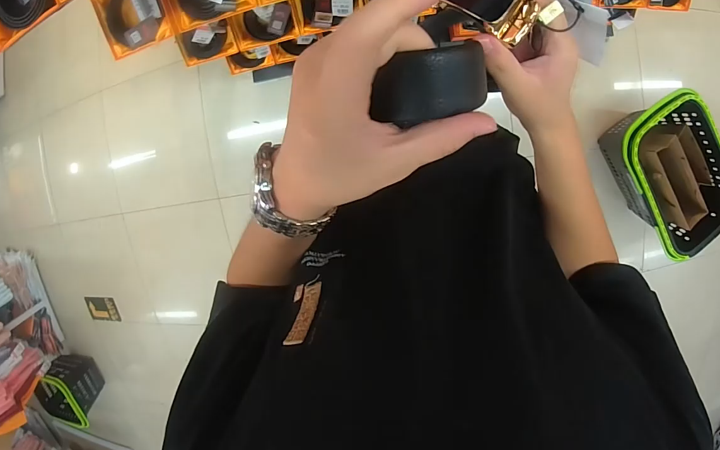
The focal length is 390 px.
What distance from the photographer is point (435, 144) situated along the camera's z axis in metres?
0.182

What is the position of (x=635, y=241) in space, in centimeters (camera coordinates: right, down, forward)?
(118.4, 9.7, 138.7)

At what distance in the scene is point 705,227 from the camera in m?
0.947

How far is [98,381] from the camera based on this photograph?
201.4 cm

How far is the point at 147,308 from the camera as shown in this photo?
186.5cm

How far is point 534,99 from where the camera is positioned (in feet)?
0.824

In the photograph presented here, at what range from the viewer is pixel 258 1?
1.688ft

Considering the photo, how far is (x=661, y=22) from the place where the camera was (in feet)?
3.503

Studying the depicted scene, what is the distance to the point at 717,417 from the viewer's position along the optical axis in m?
1.858

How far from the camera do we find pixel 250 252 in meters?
0.332

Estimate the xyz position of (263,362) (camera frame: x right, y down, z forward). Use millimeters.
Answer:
(-67, 92, 246)

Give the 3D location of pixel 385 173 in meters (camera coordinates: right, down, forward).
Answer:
(0.013, -0.026, 0.191)

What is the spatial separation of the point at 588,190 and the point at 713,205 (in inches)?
46.59
